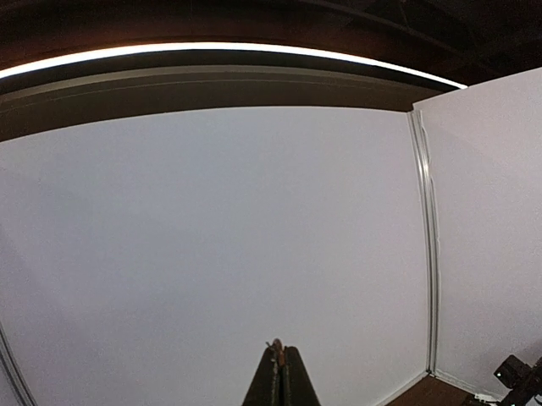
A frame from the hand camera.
In this image, is the spot at pixel column 140, row 101 over 100 centimetres away from the camera? (yes/no) Yes
What distance separates the spot at pixel column 306, row 145 from the camera? No need to be exact. 67 centimetres
Can you tell how far the spot at pixel column 505, row 326 is from the camera? No need to be exact. 61 centimetres
Of the spot at pixel column 45, row 172 and the spot at pixel column 401, row 393, which lies nearer to the camera? The spot at pixel column 45, row 172
Can you tell how far the spot at pixel column 124, row 149 is from the camera? No need to be exact. 50 centimetres
